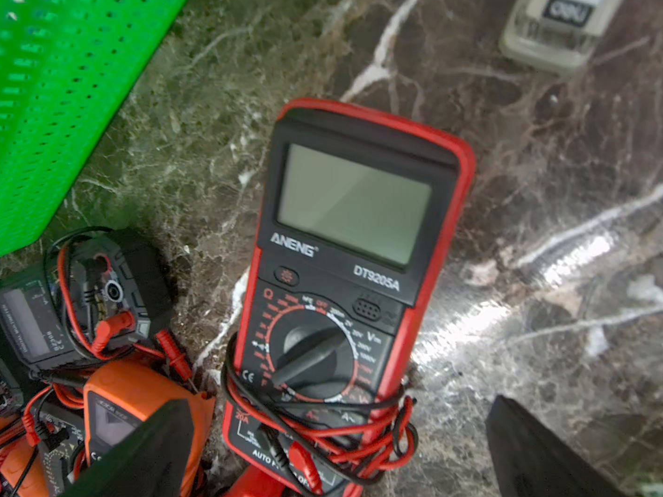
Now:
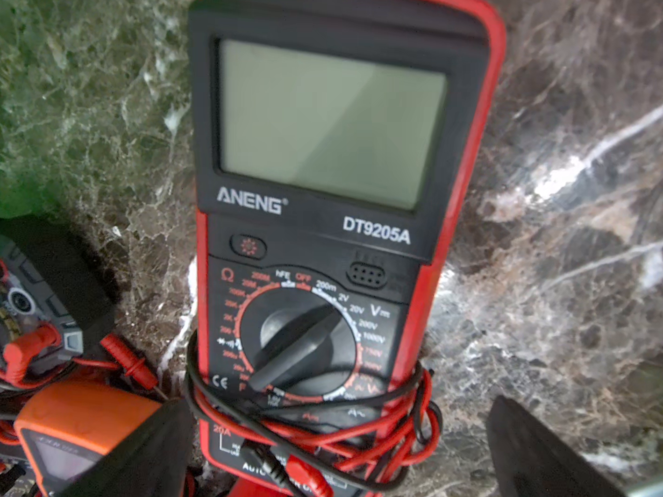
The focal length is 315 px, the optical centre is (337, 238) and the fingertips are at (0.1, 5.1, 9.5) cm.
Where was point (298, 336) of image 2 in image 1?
[312, 347]
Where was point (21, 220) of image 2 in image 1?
[124, 232]
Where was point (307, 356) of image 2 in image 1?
[316, 364]
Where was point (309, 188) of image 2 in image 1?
[334, 242]
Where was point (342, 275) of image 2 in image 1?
[349, 307]
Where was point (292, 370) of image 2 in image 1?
[304, 374]
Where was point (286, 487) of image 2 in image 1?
[285, 474]
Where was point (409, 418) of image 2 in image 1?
[390, 432]
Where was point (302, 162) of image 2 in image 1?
[332, 224]
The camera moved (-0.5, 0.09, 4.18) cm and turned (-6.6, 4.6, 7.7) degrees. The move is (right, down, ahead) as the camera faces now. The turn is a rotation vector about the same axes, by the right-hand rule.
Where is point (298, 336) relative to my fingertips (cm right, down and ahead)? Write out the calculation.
Match in image 1: (312, 347)
Lens distortion: small, but non-square pixels can throw off triangulation
Depth ≈ 10.7 cm
Right of the camera ≈ -1.3 cm
Down from the camera ≈ 3.1 cm
From the fingertips = (right, down, depth) - fingertips = (-1.3, 3.1, 10.7) - (0.1, 5.1, 9.5) = (-1.4, -2.0, 1.2) cm
If I closed now, would that point be between the fingertips? no
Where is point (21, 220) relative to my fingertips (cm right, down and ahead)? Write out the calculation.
Match in image 1: (124, 232)
Lens distortion: small
With the camera's turn undone = (124, 232) rotated by (6.6, -4.6, -7.7) degrees = (83, 226)
Disparity in x = 83 - 21 = 62 px
Pixels from centre = 83 - 337 = -254 px
Depth = (focal length × move right - pixels from centre × move ahead) / disparity = (315 × (-0.5) - (-254) × 4.18) / 62 = (-157.5 - (-1061.72)) / 62 = 904.22 / 62 = 14.6 cm
Right of the camera = (x - centre x) × depth / focal length = (21 - 337) × 14.6 / 315 = -14.6 cm
Down from the camera = (y - centre y) × depth / focal length = (220 - 238) × 14.6 / 315 = -0.8 cm
From the fingertips = (right, down, depth) - fingertips = (-14.6, -0.8, 14.6) - (0.1, 5.1, 9.5) = (-14.7, -5.9, 5.1) cm
If I closed now, would that point be between the fingertips? no
